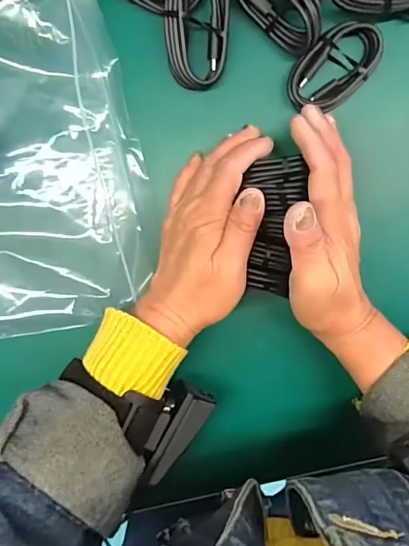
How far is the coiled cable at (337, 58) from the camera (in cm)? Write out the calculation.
Opposite edges: (294, 107), (376, 26)
True span ≈ 8.1 cm
Apparent span = sqrt((376 - 294)^2 + (107 - 26)^2) = 115 px
Focal length ≈ 460 px
Distance = focal length * true span / apparent span = 460 * 8.1 / 115 = 32.4 cm
